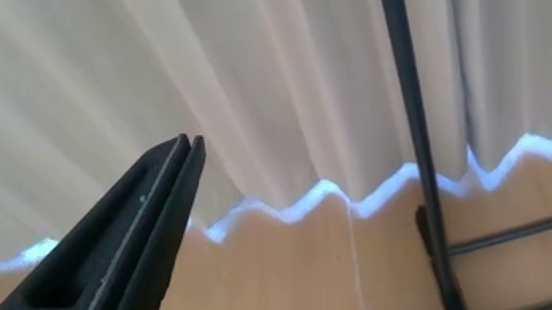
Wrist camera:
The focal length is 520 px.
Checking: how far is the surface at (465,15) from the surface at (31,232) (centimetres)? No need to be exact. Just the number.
99
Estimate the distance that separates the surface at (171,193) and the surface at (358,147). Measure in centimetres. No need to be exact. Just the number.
83
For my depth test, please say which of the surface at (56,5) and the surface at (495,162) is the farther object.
surface at (495,162)
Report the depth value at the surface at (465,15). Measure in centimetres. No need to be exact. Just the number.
74
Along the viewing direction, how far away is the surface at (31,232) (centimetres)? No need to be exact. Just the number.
120
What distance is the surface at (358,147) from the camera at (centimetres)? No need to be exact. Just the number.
95
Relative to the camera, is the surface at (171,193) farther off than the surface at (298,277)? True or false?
false
